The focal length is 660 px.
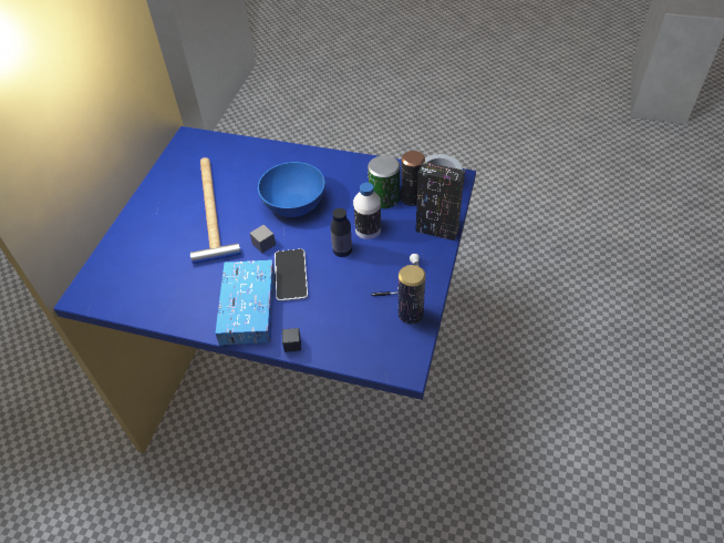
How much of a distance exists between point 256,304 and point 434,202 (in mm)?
441

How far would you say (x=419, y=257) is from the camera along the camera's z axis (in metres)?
1.459

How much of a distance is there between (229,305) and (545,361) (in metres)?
1.170

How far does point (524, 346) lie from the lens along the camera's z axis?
7.105ft

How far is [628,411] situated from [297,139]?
5.603 ft

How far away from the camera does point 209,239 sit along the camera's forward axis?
4.947ft

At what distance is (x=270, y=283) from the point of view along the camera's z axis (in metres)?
1.393

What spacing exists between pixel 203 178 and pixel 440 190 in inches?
24.12

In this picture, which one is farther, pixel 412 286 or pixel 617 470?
pixel 617 470

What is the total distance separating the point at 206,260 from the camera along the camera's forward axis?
148.5 centimetres

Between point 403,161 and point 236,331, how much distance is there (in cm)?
53.4

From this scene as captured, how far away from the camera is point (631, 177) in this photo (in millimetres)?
2647

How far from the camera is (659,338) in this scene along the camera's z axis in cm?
216.8

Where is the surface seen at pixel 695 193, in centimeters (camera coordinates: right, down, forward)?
(129.1, -30.3, 258.0)

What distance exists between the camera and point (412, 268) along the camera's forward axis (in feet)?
4.225

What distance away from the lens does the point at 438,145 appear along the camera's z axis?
2.813 meters

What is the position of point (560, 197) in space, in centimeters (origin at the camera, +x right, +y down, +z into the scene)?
(77.5, -28.8, 259.0)

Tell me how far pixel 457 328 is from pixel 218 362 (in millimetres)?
799

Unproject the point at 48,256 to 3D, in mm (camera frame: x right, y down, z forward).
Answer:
(-659, -32, 1374)
